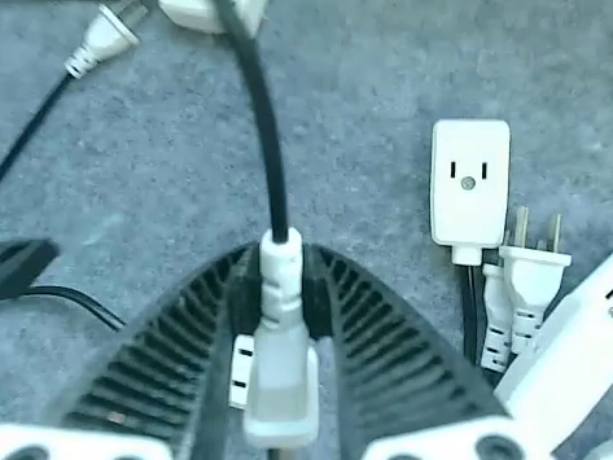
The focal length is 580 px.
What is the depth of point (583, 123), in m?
0.242
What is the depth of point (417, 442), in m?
0.075
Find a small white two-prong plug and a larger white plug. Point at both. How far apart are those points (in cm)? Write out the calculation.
Small white two-prong plug: at (109, 35), depth ≈ 30.0 cm
Larger white plug: at (469, 150), depth ≈ 22.6 cm
Gap in the image plane ≈ 17.6 cm
Depth gap = 30.0 - 22.6 = 7.4 cm
Distance = sqrt(gap in the image plane^2 + depth gap^2) = sqrt(17.6^2 + 7.4^2) = 19.1 cm
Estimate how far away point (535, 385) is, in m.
0.181
